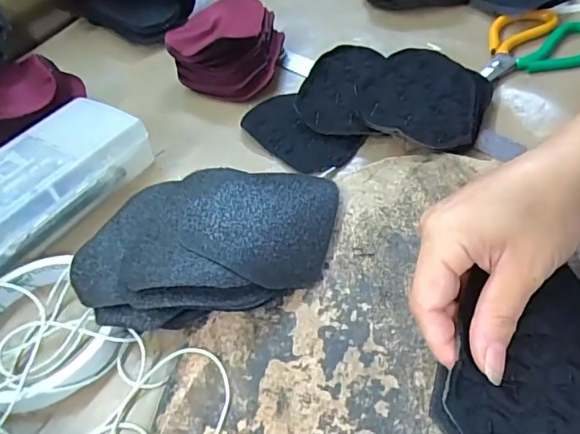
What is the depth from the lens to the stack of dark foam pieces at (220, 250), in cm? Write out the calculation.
Edge pixels: (70, 276), (338, 207)
Actual size across the line of sight ≈ 17.1 cm
Apparent size = √((338 − 70)² + (276 − 207)²) = 277 px
Focal length ≈ 490 px
Depth = focal length × actual size / apparent size = 490 × 17.1 / 277 = 30.2 cm
